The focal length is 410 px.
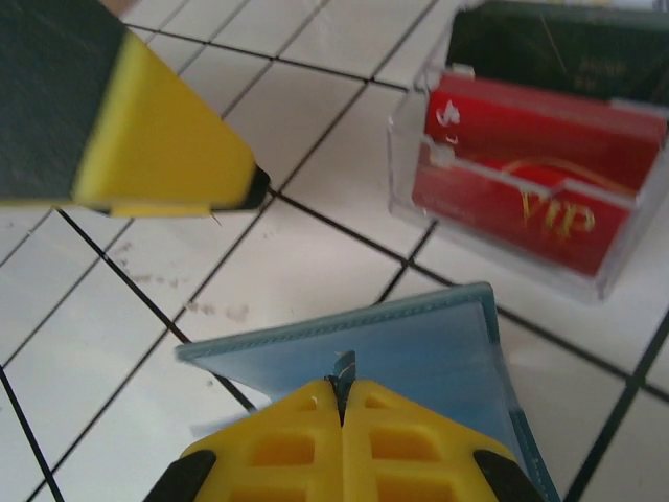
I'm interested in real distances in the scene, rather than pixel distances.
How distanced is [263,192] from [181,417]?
125mm

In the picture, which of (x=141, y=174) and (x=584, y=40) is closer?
(x=141, y=174)

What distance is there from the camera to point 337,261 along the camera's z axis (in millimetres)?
218

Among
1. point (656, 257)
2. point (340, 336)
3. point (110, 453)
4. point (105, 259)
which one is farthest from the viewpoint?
point (105, 259)

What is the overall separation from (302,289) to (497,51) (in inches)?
5.58

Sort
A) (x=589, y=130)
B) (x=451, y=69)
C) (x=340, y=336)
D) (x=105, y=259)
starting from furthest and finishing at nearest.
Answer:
(x=105, y=259), (x=451, y=69), (x=589, y=130), (x=340, y=336)

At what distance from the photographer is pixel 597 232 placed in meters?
0.15

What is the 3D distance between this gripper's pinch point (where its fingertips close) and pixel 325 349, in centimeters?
3.0

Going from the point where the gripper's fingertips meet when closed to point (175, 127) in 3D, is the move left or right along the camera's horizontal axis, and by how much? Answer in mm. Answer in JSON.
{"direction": "left", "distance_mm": 37}

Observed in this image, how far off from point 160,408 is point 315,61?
10.12 inches

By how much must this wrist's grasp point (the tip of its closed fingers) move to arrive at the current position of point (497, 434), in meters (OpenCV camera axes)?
(0.057, 0.031, 0.056)

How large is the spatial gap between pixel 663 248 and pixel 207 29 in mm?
411

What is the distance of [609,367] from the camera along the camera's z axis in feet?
0.50

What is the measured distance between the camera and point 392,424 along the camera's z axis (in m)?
0.07

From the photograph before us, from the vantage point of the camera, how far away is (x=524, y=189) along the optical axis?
0.527 feet

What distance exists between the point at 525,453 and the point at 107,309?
25.1cm

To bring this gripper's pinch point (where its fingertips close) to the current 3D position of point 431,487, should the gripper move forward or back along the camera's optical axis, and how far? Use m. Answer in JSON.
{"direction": "back", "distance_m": 0.036}

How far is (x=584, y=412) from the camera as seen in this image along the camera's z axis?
0.485 feet

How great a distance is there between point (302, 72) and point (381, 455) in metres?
0.29

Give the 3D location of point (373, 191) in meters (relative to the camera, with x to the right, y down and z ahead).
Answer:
(0.022, -0.035, 0.231)

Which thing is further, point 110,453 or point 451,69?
point 110,453

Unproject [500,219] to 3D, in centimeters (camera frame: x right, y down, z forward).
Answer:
(7.1, -1.5, 17.5)

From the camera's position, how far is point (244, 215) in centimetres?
26.0

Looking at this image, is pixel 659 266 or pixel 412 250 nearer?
pixel 659 266

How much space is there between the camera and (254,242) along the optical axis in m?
0.25

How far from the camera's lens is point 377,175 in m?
0.23

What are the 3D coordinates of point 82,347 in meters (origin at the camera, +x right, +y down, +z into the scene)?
(-0.160, 0.058, 0.259)
